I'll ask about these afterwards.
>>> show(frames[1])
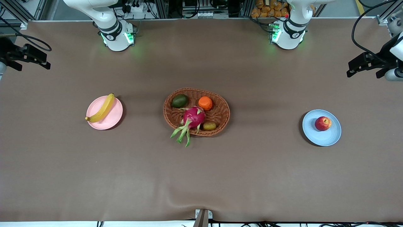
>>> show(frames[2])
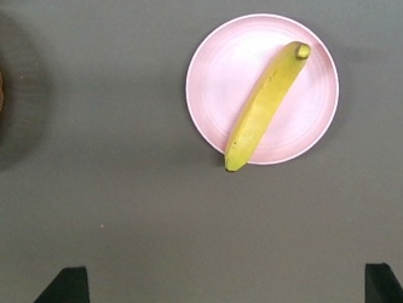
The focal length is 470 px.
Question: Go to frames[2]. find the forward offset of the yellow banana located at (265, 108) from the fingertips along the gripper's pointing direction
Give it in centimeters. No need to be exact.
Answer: 42cm

